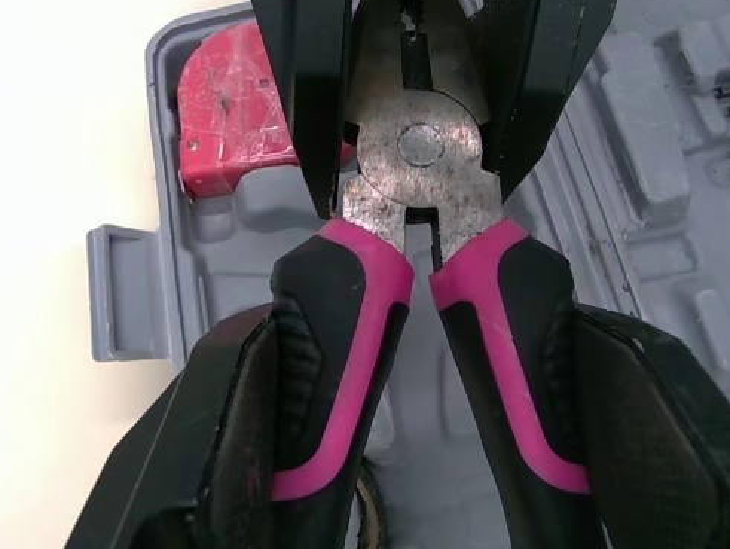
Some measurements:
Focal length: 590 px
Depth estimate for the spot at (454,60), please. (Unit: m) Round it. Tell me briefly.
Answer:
The z-distance from the camera to the spot at (454,60) is 0.10 meters.
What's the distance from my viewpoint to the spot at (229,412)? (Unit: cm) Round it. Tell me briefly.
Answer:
Looking through the camera, the spot at (229,412) is about 7 centimeters away.
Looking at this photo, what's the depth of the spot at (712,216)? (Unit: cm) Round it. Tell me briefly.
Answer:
The camera sees the spot at (712,216) at a depth of 19 centimeters.
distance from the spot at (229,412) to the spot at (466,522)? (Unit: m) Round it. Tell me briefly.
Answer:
Measured point to point, the spot at (229,412) and the spot at (466,522) are 0.12 meters apart.
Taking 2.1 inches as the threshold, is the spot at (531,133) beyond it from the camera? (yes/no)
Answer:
Yes.
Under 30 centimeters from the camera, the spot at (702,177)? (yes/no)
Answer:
Yes.
